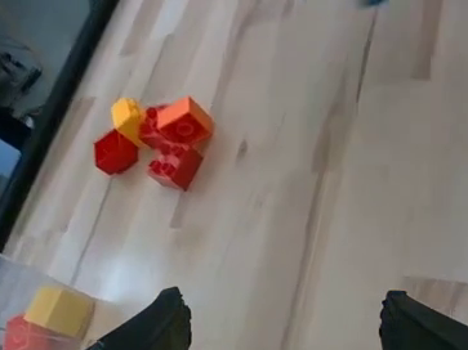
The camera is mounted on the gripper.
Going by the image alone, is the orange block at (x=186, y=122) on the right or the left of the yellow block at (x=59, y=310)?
Right
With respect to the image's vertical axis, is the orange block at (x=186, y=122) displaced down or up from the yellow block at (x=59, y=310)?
Up
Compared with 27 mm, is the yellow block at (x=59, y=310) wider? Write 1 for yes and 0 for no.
1
